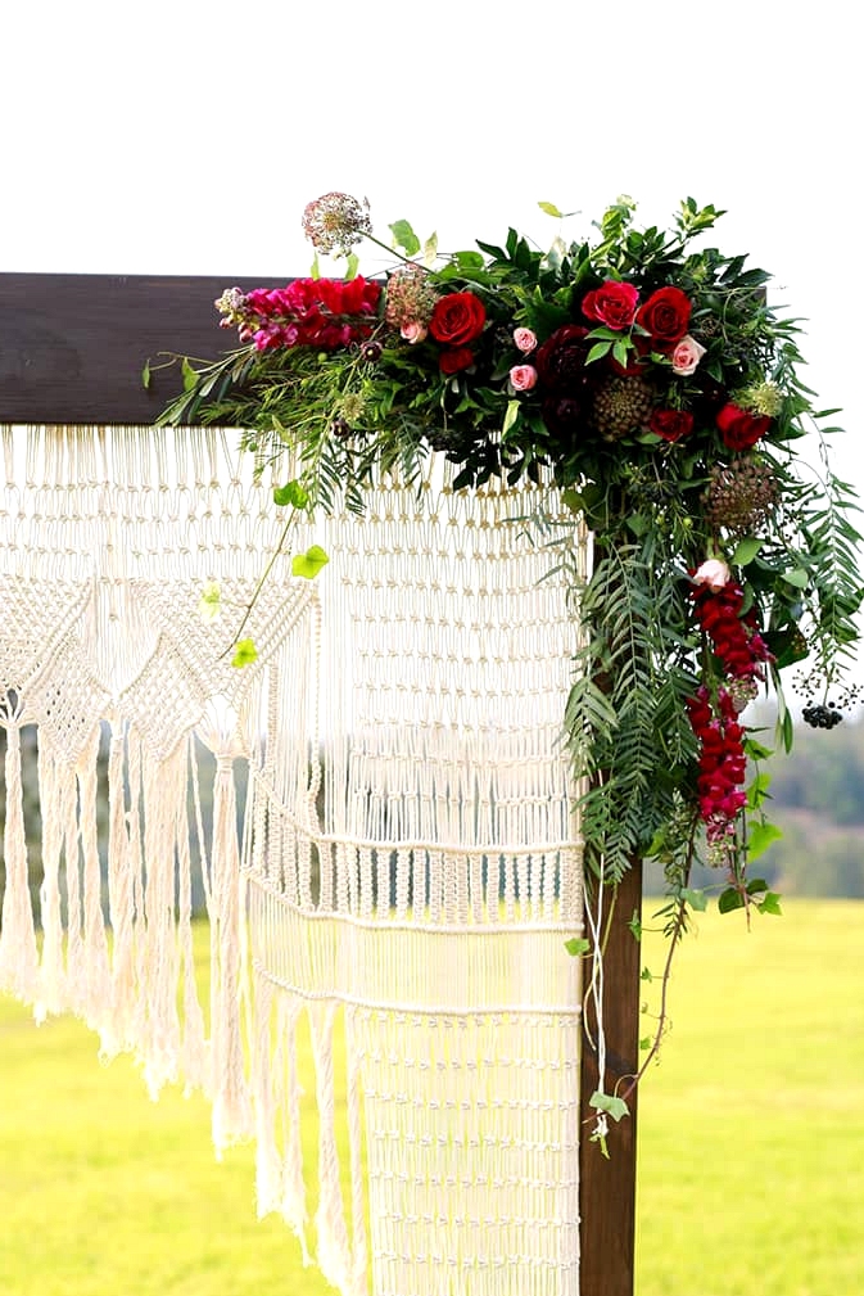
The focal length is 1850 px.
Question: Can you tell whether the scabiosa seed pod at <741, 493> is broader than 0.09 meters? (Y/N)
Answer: N.

